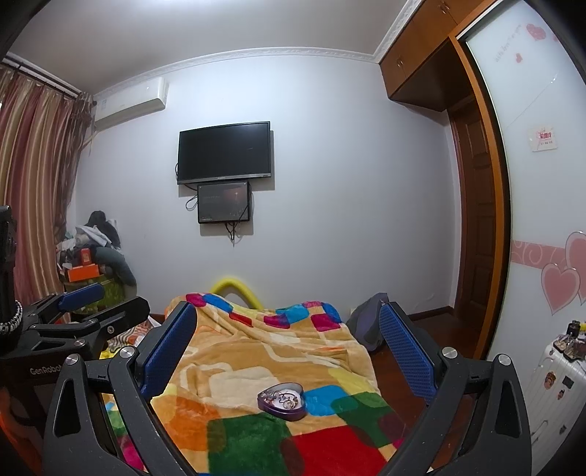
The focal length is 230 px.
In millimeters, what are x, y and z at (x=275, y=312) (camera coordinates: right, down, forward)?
(-48, 338, 1058)

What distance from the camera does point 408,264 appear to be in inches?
68.18

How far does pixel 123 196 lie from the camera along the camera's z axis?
5.286ft

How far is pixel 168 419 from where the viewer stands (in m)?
0.276

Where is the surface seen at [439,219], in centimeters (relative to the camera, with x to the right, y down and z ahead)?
(139.9, -20.5, 170.4)

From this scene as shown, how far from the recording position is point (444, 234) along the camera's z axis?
1720mm

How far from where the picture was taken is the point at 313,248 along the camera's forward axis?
1.692m

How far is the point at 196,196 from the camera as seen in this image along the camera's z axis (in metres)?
1.639

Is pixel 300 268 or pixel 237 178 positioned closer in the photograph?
pixel 237 178

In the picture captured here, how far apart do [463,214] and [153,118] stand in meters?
2.948

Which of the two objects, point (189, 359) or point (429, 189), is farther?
point (429, 189)

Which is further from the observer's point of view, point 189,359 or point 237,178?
point 237,178

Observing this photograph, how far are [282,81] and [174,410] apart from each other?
210.9 centimetres

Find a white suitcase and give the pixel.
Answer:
(553,385)

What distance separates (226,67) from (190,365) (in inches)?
86.08

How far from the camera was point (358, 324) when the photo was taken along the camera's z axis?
1525mm

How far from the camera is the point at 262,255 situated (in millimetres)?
1690

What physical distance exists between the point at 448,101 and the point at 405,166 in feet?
2.814
